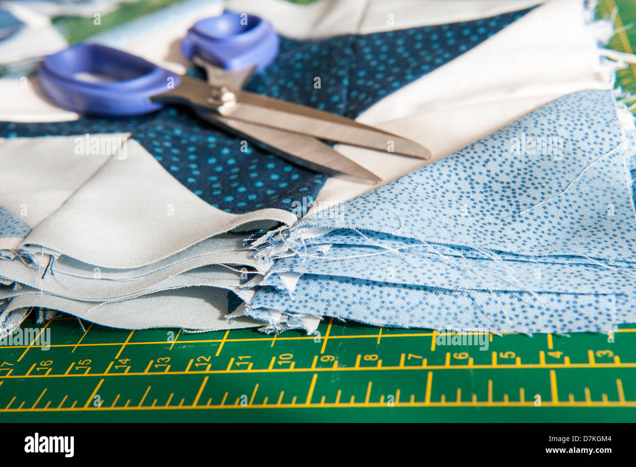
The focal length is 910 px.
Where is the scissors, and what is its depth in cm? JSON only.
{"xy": [216, 98], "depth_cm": 29.3}
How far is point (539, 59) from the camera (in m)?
0.286
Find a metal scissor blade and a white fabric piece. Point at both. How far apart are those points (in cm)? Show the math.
Metal scissor blade: at (290, 118), depth ≈ 27.7 cm
White fabric piece: at (135, 215), depth ≈ 25.4 cm
Gap in the image plane ≈ 5.2 cm
Depth gap = 27.7 − 25.4 = 2.3 cm
Distance = √(gap in the image plane² + depth gap²) = √(5.2² + 2.3²) = 5.7 cm
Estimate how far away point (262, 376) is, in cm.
22.8
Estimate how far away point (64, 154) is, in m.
0.285
